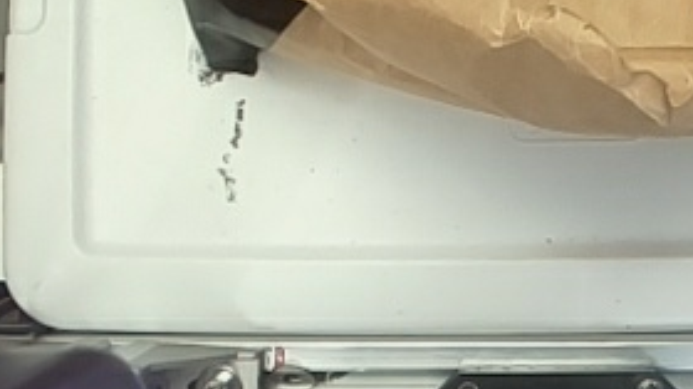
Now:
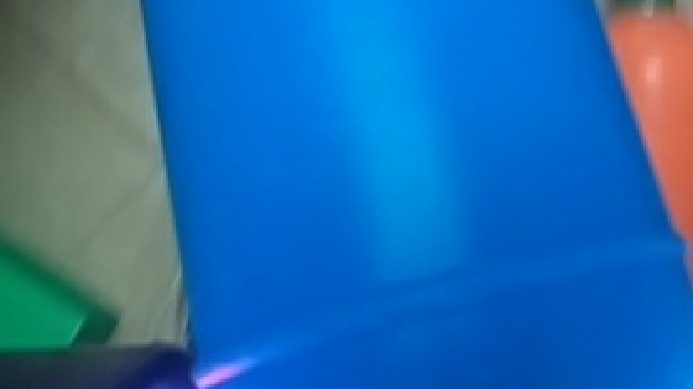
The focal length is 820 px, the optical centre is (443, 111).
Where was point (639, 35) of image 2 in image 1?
out of view
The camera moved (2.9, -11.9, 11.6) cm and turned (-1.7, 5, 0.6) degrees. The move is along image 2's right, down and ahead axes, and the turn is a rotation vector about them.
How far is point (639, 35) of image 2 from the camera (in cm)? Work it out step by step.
Match in image 1: out of view, so can't triangulate
Depth by eye ≈ 15.3 cm
